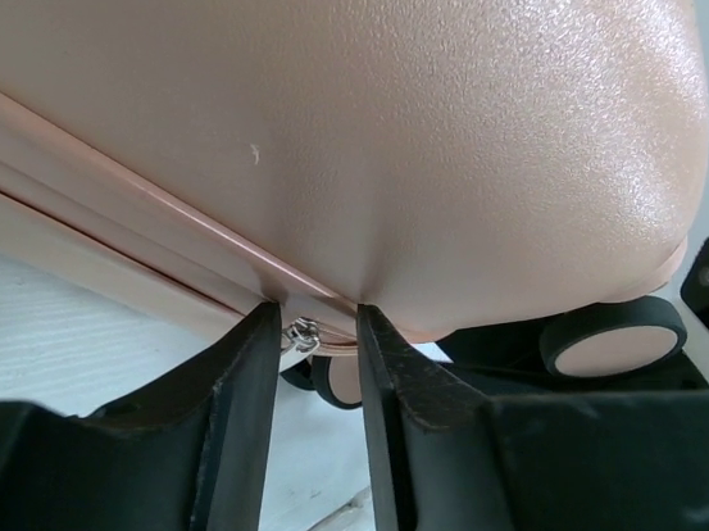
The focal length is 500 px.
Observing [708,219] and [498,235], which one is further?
[708,219]

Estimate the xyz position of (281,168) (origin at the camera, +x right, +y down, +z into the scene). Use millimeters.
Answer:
(-17, -22, 115)

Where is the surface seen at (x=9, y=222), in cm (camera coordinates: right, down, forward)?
(-9.7, -1.2, 13.7)

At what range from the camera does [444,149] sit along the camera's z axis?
11.1 centimetres

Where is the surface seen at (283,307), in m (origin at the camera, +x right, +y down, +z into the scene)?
(-0.022, 0.013, 0.159)

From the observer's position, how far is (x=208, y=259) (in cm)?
14.1

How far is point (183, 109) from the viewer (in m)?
0.103

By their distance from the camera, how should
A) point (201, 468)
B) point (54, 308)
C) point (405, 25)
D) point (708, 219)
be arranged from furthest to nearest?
point (708, 219) > point (54, 308) > point (405, 25) > point (201, 468)

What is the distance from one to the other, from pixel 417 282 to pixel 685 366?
153mm

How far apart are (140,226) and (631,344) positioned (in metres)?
0.195

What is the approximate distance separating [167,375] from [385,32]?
75 mm

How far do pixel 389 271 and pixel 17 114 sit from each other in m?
0.098

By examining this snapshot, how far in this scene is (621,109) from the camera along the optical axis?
4.34 inches

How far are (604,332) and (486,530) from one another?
189 mm

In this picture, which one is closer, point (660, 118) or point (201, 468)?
point (201, 468)

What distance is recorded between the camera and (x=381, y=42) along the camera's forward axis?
93 mm

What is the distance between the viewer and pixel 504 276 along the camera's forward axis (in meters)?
0.146

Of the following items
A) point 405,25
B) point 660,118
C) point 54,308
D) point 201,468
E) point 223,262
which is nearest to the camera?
point 201,468

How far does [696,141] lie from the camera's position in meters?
0.122

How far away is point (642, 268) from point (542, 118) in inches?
2.61

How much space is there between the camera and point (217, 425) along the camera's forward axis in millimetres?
76

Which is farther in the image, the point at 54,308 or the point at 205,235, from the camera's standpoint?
the point at 54,308

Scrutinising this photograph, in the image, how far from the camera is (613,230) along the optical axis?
0.134 metres
